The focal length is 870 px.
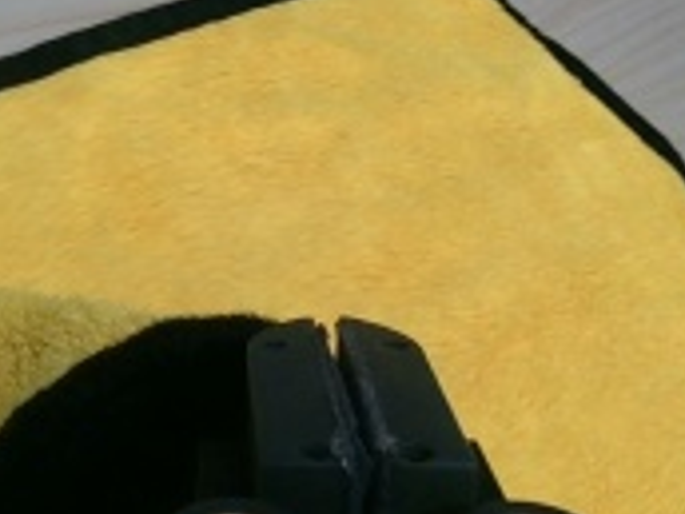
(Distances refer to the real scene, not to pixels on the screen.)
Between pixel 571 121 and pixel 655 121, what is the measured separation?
0.044m

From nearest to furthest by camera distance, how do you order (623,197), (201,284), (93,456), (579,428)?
(93,456) → (201,284) → (579,428) → (623,197)

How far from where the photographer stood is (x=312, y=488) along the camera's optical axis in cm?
7.8

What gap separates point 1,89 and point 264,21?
3.53 inches

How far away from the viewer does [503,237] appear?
0.257 metres

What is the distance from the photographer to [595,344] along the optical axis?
0.805 feet

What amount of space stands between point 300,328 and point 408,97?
0.175m

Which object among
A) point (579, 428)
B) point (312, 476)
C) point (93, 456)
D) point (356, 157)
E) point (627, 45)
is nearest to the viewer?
point (312, 476)

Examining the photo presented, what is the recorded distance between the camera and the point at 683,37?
1.259 feet

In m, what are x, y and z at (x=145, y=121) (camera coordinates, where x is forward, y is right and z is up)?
(0.222, -0.051, 0.035)

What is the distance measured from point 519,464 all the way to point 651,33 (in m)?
0.232

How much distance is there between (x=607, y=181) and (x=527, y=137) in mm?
31

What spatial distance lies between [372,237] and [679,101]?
17.6 cm

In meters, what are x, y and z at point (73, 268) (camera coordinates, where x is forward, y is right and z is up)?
(0.185, -0.059, -0.003)

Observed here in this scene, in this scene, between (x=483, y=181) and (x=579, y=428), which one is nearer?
(x=579, y=428)

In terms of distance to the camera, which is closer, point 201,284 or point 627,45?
point 201,284

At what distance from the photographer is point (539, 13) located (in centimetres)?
34.5

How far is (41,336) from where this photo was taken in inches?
5.45

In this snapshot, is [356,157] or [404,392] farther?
[356,157]

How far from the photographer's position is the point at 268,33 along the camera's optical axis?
10.44 inches

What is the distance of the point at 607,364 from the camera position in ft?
0.797

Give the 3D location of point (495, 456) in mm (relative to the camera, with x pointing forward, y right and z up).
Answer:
(206, 36, -47)

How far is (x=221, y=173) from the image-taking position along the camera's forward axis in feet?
0.731
